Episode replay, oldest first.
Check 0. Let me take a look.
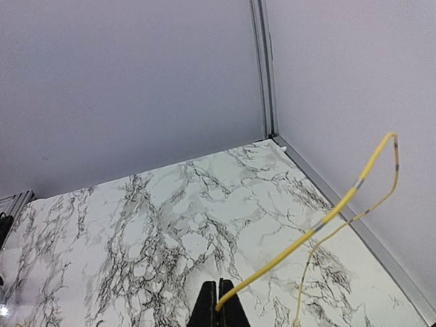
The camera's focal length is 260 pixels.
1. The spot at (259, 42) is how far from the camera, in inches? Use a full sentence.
The distance from the camera to the spot at (259, 42) comes out to 22.5 inches.
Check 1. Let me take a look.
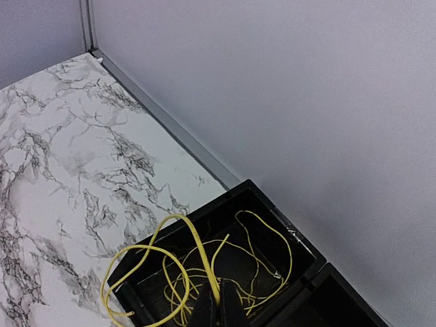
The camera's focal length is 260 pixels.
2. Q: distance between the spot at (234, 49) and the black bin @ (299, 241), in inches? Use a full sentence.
In the real scene, the spot at (234, 49) and the black bin @ (299, 241) are separated by 8.4 inches, point to point.
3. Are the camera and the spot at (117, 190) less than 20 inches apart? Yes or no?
Yes.
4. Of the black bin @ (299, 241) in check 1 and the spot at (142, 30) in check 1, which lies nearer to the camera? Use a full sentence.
Between the black bin @ (299, 241) in check 1 and the spot at (142, 30) in check 1, the lens is nearest to the black bin @ (299, 241) in check 1.
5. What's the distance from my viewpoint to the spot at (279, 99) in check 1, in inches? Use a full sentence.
Looking through the camera, the spot at (279, 99) in check 1 is about 9.9 inches away.
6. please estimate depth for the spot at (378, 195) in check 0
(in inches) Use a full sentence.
Along the camera's viewing axis, the spot at (378, 195) in check 0 is 12.8 inches out.
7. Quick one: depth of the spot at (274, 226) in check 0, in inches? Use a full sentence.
The spot at (274, 226) in check 0 lies at roughly 15.8 inches from the camera.
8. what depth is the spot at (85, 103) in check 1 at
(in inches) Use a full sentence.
The spot at (85, 103) in check 1 lies at roughly 16.9 inches from the camera.
